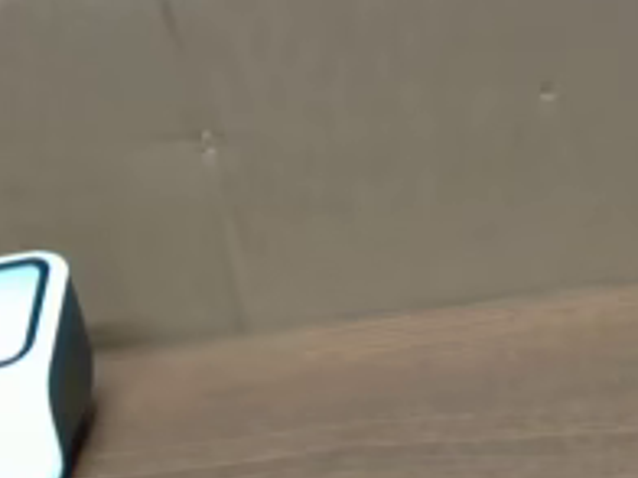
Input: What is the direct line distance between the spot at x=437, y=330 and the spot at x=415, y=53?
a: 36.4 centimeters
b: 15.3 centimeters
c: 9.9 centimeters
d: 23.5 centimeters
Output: b
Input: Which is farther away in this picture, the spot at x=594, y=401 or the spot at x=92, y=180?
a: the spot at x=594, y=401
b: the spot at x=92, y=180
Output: b
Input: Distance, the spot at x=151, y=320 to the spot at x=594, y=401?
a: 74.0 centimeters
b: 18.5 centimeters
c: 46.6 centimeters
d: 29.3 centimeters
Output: d
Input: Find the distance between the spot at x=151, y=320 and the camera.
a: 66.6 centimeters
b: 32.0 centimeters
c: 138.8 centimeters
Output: a
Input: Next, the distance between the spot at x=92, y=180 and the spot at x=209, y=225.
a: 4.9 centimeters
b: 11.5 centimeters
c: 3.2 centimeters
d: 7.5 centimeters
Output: d
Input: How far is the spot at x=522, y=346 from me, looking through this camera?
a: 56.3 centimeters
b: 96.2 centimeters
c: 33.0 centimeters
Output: a
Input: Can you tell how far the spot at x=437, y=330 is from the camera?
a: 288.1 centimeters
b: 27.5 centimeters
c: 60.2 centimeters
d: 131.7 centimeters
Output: c
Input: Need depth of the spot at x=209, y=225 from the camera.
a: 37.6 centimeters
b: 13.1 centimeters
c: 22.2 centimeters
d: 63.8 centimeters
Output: d
